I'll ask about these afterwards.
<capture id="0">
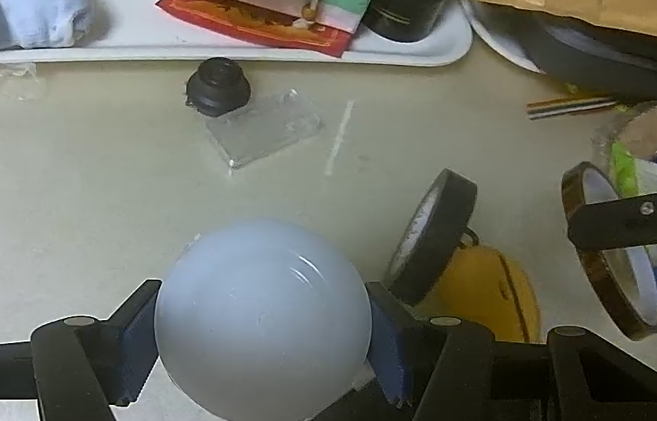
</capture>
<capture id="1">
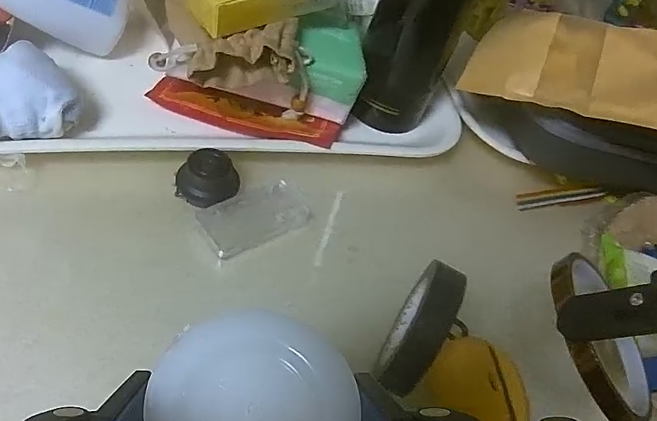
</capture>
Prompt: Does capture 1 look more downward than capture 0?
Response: no

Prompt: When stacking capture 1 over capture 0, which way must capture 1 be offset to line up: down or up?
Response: up

